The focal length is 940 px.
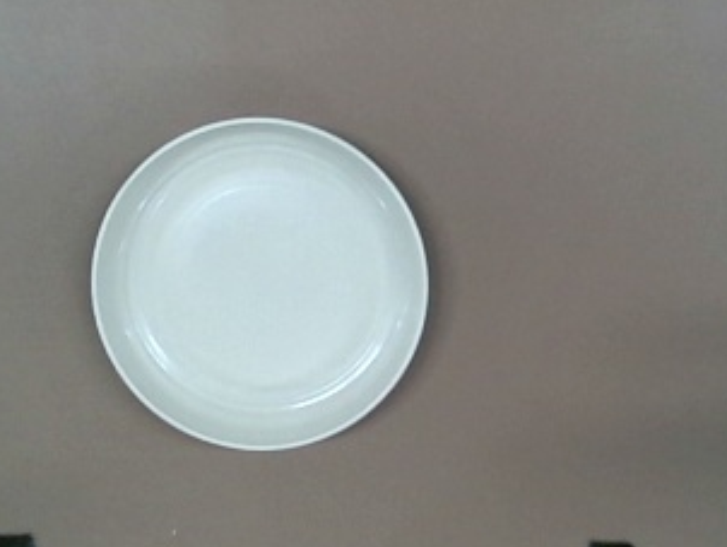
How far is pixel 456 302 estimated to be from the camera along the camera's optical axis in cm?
57.5

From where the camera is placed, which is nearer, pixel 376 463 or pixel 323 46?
pixel 323 46

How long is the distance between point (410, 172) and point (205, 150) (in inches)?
4.83

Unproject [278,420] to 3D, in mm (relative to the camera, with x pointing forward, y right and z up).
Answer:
(578, -52, -89)

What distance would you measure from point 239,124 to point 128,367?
0.526 feet

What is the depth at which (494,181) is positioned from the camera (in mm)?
563

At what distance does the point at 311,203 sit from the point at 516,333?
149 millimetres

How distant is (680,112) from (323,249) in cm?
23.0

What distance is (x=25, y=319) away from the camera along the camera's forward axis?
584 mm

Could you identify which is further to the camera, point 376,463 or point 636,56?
point 376,463

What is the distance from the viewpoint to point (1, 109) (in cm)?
56.4

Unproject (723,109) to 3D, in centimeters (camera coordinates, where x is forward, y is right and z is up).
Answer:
(55.3, 21.7, 9.9)

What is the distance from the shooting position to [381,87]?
1.823ft

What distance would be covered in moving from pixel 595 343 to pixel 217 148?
0.259 metres

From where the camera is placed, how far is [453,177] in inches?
22.16

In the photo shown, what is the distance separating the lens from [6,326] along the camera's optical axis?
0.585 metres

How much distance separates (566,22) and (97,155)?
29.4cm

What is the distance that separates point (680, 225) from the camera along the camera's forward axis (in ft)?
1.851

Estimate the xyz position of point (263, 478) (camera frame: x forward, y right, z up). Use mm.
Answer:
(597, -63, -128)

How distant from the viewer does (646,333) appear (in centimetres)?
57.5
